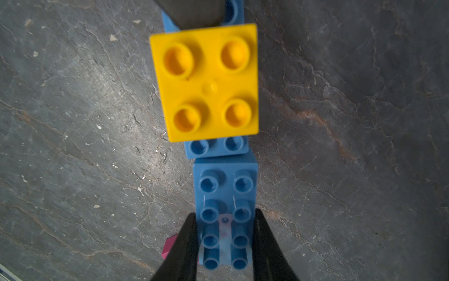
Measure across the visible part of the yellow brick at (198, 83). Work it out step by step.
Actual span ≈ 3.2 cm
Endpoints: (159, 88), (257, 78)
Apparent span = √((257 − 159)² + (88 − 78)²) = 99 px
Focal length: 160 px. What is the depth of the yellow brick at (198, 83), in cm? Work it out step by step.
Depth = focal length × actual span / apparent span = 160 × 3.2 / 99 = 5.2 cm
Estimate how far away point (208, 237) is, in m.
0.085
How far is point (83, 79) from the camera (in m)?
0.139
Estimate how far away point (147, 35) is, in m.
0.131
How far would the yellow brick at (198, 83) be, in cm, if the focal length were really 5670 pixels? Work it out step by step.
Depth = focal length × actual span / apparent span = 5670 × 3.2 / 99 = 183.3 cm
